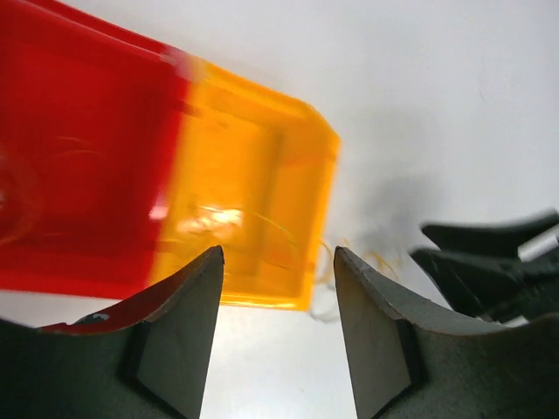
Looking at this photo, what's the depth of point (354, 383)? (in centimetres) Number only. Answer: 11.1
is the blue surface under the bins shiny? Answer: the surface under the bins is actually white or pale grey, not blue.
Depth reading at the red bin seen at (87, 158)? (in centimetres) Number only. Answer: 25.5
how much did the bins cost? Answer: can't tell from the photo
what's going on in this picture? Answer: a dark gripper is held over a white surface with a red bin and a yellow-orange bin side by side, and another black gripper-like thing pokes in from the right.
